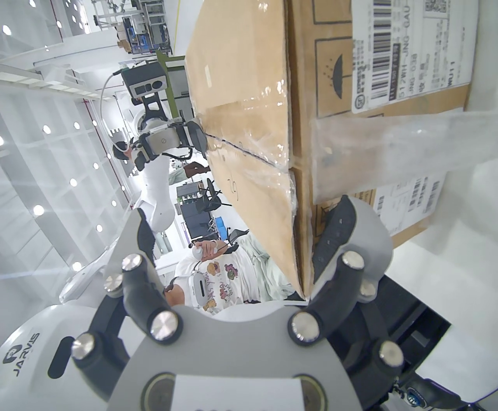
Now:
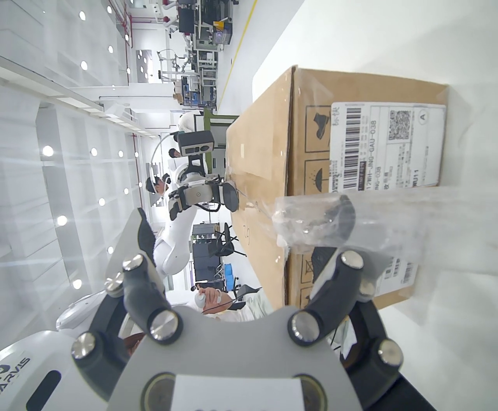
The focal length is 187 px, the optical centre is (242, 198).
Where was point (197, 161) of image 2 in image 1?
[154, 104]
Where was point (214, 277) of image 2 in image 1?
[208, 232]
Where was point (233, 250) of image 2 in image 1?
[220, 203]
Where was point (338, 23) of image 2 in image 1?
out of view
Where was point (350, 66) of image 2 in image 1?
out of view
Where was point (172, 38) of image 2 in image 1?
out of view
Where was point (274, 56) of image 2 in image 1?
out of view
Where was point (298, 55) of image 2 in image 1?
out of view
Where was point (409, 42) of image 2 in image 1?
out of view
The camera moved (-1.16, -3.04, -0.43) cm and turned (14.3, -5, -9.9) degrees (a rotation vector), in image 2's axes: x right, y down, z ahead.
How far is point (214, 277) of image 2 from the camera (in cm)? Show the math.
In image 1: (208, 232)
Lens distortion: small
Corrected for the turn = (208, 232) rotated by (-14.3, 5, 9.9) degrees = (213, 277)
Parallax in x = 213 - 214 = -1 px, too small to triangulate
Depth by eye: about 481.8 cm
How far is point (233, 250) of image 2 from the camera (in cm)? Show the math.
In image 1: (220, 203)
Lens distortion: small
Corrected for the turn = (220, 203) rotated by (-14.3, 5, 9.9) degrees = (231, 248)
Parallax in x = 231 - 233 = -2 px, too small to triangulate
Depth by eye: about 370.8 cm
